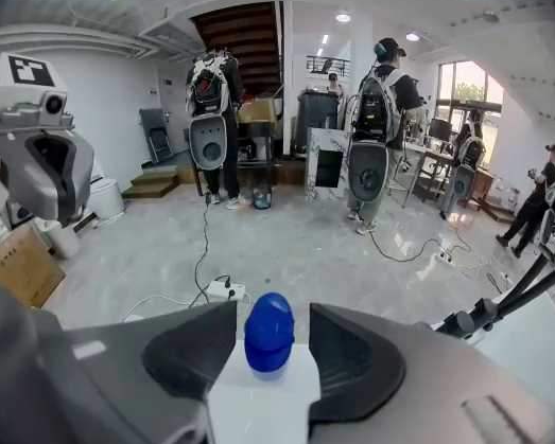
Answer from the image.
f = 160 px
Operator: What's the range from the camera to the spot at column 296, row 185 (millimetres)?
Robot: approximately 2306 mm
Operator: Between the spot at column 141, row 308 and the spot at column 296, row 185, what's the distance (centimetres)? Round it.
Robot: approximately 221 cm
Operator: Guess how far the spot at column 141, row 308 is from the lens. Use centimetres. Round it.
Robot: approximately 73 cm
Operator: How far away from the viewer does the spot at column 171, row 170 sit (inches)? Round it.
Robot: approximately 94 in
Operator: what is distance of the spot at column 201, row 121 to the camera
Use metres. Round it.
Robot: approximately 1.16 m
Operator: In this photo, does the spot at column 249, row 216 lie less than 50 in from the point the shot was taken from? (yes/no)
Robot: no
